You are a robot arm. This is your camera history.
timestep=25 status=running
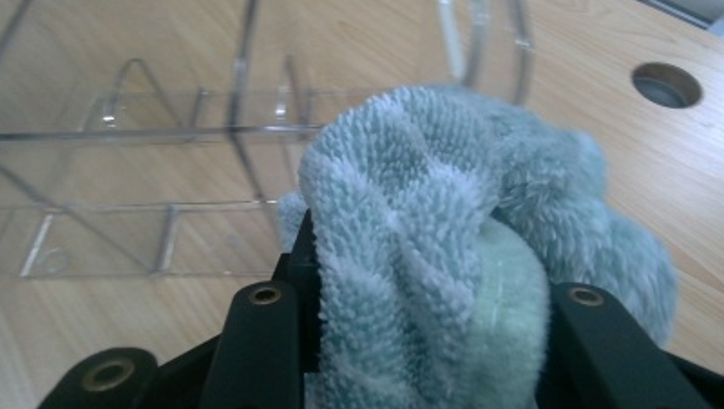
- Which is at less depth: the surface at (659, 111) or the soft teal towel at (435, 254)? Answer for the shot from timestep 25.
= soft teal towel at (435, 254)
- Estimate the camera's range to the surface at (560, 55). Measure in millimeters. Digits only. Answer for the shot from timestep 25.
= 313
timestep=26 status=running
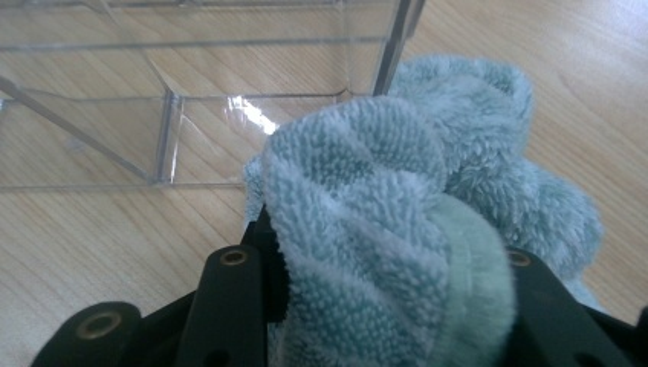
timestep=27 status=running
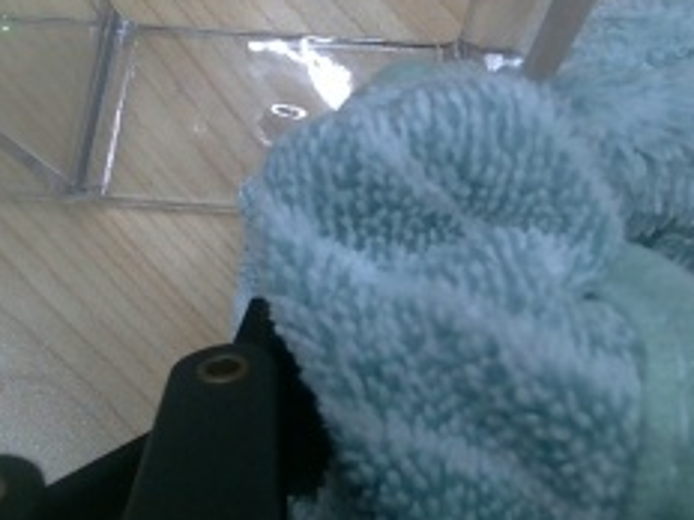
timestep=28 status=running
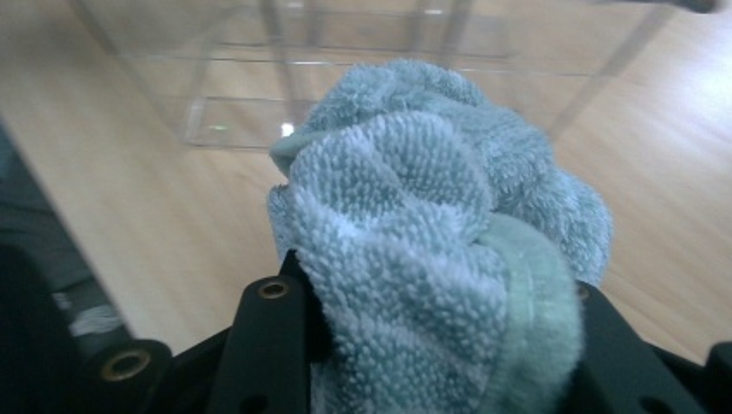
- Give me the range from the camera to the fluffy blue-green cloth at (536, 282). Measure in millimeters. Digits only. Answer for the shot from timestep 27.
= 71
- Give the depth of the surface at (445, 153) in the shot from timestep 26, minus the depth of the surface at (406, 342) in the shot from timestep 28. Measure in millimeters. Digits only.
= 21
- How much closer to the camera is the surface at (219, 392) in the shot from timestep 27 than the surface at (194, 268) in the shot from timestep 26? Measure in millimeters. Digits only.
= 54
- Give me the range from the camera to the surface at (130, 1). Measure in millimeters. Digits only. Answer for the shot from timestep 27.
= 150
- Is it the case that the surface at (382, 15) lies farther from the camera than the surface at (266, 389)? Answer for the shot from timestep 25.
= yes
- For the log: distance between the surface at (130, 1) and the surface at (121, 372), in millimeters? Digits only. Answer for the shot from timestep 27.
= 84
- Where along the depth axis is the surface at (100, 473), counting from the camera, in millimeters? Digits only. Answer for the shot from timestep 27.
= 69
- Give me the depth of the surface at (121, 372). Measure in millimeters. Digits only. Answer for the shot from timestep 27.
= 129
